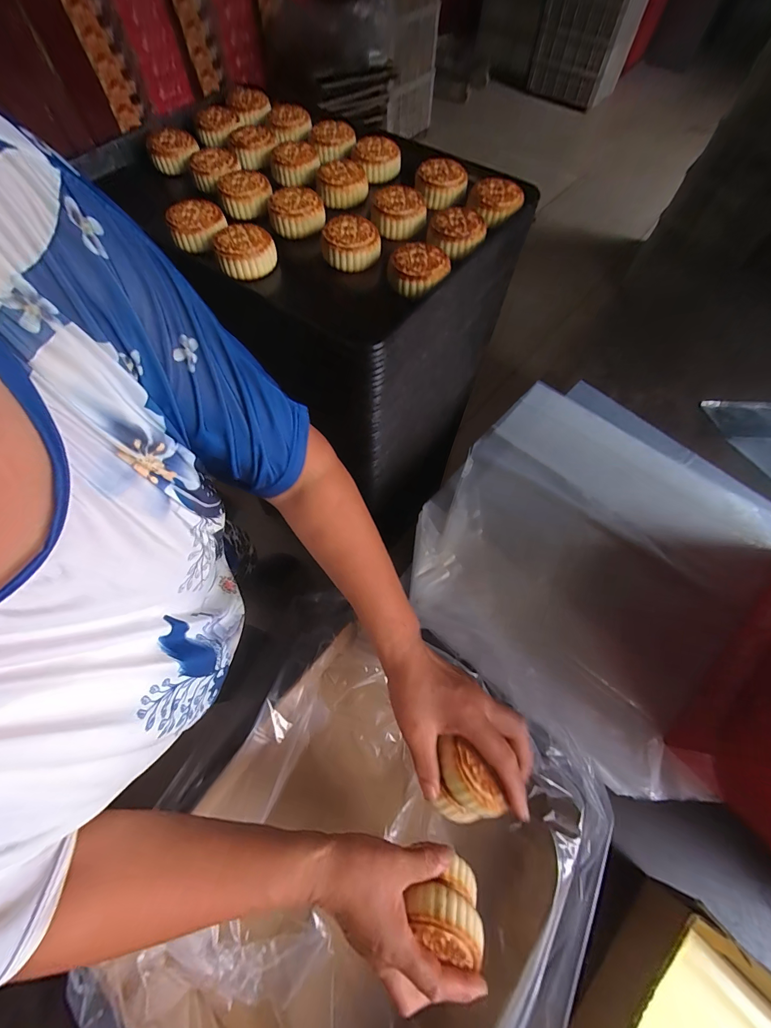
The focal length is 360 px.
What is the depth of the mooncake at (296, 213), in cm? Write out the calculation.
Edge pixels: (268, 213), (325, 213)
Actual span ≈ 8.0 cm
Apparent span = 325 − 268 = 57 px
Distance = focal length × actual span ÷ apparent span = 360 × 8.0 ÷ 57 = 50.5 cm
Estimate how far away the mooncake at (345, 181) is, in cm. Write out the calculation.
Edge pixels: (316, 184), (368, 184)
Actual span ≈ 7.8 cm
Apparent span = 368 − 316 = 52 px
Distance = focal length × actual span ÷ apparent span = 360 × 7.8 ÷ 52 = 54.0 cm
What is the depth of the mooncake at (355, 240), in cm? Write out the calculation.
Edge pixels: (350, 213), (350, 274)
Actual span ≈ 7.9 cm
Apparent span = 274 − 213 = 61 px
Distance = focal length × actual span ÷ apparent span = 360 × 7.9 ÷ 61 = 46.6 cm
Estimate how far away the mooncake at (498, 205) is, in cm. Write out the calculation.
Edge pixels: (484, 221), (520, 185)
Actual span ≈ 7.2 cm
Apparent span = √((520 − 484)² + (221 − 185)²) = 51 px
Distance = focal length × actual span ÷ apparent span = 360 × 7.2 ÷ 51 = 50.8 cm
